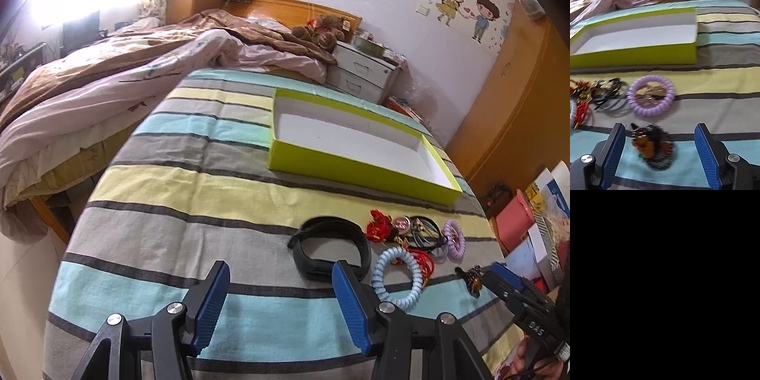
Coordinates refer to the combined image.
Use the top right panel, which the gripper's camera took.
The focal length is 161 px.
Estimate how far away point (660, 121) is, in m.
0.165
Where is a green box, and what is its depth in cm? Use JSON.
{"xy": [634, 56], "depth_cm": 23.0}
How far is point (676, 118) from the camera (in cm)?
16.4
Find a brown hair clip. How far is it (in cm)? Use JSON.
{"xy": [653, 146], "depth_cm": 13.0}
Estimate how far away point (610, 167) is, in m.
0.078
